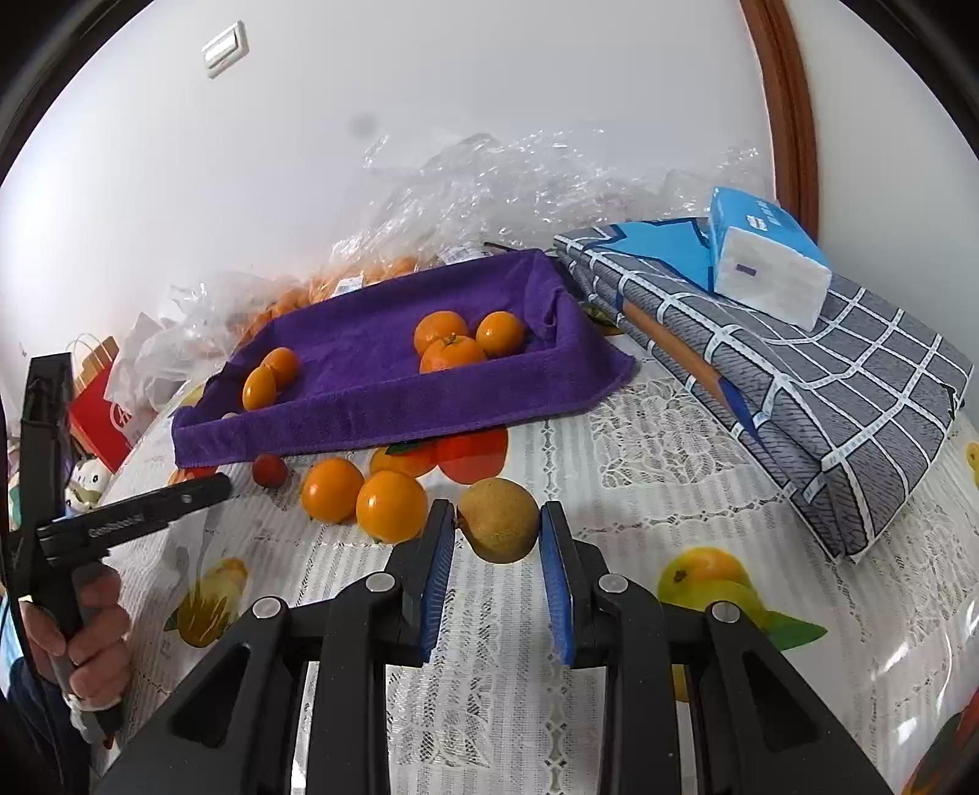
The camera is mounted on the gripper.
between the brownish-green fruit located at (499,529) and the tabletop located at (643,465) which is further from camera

The tabletop.

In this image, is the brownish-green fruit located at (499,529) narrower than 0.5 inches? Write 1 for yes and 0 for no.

0

